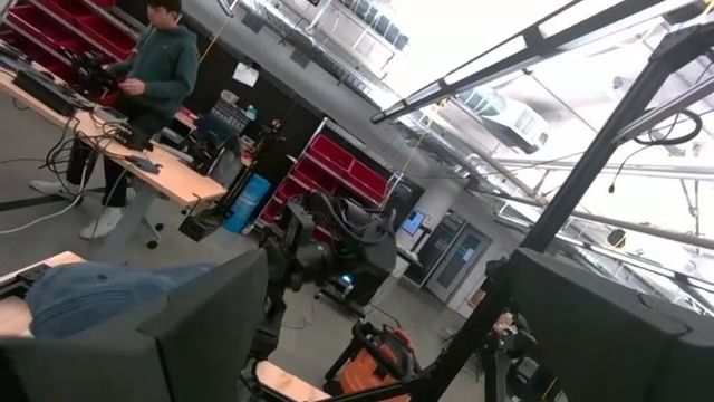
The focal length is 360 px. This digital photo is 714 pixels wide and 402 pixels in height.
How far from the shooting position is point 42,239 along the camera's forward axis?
2.167 m

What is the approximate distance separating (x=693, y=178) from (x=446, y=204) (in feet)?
9.177

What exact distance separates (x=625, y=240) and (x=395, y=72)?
3447 millimetres

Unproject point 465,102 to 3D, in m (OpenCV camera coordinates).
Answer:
(1.162, -1.124, 3.959)

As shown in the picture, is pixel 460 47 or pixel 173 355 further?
pixel 460 47

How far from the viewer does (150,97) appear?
2234 mm

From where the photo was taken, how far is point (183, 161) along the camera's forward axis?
2.487 metres

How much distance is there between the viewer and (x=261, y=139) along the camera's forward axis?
4.817m

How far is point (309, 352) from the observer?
298.4 cm

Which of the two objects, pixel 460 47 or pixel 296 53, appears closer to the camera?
pixel 460 47

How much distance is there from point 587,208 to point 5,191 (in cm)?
543.6

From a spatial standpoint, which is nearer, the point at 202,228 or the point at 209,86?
the point at 202,228

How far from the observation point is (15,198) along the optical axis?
233.2cm

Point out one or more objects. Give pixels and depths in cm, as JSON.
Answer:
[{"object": "person", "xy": [151, 77], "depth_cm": 222.8}]

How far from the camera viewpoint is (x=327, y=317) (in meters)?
3.843

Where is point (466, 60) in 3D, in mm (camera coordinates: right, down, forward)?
(760, -1022, 2560)

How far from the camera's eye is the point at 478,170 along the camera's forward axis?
515.5cm

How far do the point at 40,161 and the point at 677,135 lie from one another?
4.483 meters
